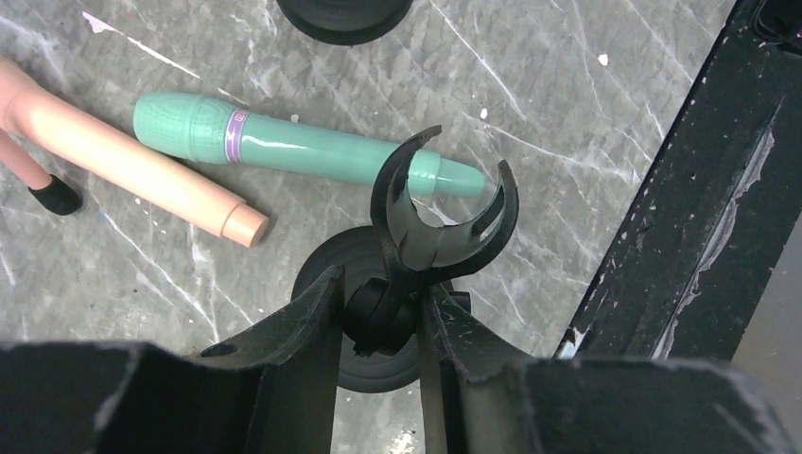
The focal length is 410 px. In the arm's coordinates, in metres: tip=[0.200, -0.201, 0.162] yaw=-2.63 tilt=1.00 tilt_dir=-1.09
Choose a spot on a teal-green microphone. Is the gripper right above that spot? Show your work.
Teal-green microphone: pixel (311, 147)
Where the gripper would land: (383, 277)
Error right in the picture ≈ -0.048 m
Error up in the picture ≈ 0.086 m
Picture right, in the arm's axes = (cos(yaw), sin(yaw)) = (cos(-2.63), sin(-2.63)) = (-0.872, -0.490)
Picture up, in the arm's axes = (-sin(yaw), cos(yaw)) = (0.490, -0.872)
Move = error right × picture right + error up × picture up = -0.048 × (-0.872, -0.490) + 0.086 × (0.490, -0.872) = (0.084, -0.051) m
Target = tip + move = (0.200, -0.201) + (0.084, -0.051) = (0.284, -0.252) m
Length of the move = √(0.084² + (-0.051)²) = 0.098 m
Lined up (within 0.02 m)? 0.098 ≥ 0.02, so no
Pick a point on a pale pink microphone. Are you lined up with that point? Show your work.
Pale pink microphone: pixel (132, 165)
Where the gripper would land: (383, 277)
Error right in the picture ≈ -0.165 m
Error up in the picture ≈ 0.071 m
Picture right, in the arm's axes = (cos(yaw), sin(yaw)) = (cos(-2.63), sin(-2.63)) = (-0.872, -0.490)
Picture up, in the arm's axes = (-sin(yaw), cos(yaw)) = (0.490, -0.872)
Move = error right × picture right + error up × picture up = -0.165 × (-0.872, -0.490) + 0.071 × (0.490, -0.872) = (0.179, 0.019) m
Target = tip + move = (0.200, -0.201) + (0.179, 0.019) = (0.379, -0.182) m
Length of the move = √(0.179² + 0.019²) = 0.180 m
Lined up (within 0.02 m)? 0.180 ≥ 0.02, so no
